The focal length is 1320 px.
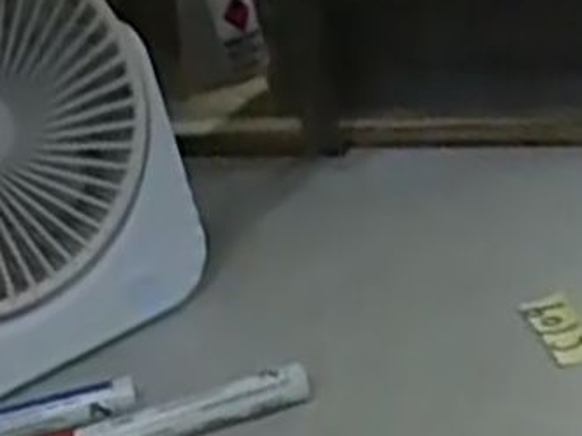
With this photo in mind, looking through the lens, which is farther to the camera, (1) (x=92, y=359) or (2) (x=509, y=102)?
(2) (x=509, y=102)

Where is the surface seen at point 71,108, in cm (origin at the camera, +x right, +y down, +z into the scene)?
(-10.2, -5.1, 62.5)

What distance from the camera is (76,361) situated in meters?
0.67

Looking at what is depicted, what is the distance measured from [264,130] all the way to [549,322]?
0.974 ft

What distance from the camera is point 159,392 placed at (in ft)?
2.25

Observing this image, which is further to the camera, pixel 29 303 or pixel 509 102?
pixel 509 102

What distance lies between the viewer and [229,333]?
692 millimetres

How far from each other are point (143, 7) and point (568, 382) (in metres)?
0.60

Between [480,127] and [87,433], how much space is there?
0.37 metres

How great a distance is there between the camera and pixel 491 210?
0.76m

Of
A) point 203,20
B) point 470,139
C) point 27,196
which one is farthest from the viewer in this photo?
point 203,20

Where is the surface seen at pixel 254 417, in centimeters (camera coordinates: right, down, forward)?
(-1.5, 8.4, 56.1)

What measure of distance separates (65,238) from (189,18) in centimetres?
39.7

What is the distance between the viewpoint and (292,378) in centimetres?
56.7

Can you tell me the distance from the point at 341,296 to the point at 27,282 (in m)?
0.16

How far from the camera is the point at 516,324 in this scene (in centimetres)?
60.1

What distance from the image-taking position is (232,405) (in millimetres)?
566

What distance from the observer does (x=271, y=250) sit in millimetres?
728

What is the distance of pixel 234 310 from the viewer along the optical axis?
0.70 m

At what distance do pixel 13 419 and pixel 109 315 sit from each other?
0.275ft

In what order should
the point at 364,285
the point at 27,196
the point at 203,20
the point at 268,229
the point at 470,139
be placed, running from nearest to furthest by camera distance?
the point at 27,196, the point at 364,285, the point at 268,229, the point at 470,139, the point at 203,20

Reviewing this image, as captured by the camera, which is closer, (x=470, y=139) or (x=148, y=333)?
(x=148, y=333)

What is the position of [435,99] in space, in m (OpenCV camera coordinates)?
(0.096, -0.079, 0.875)
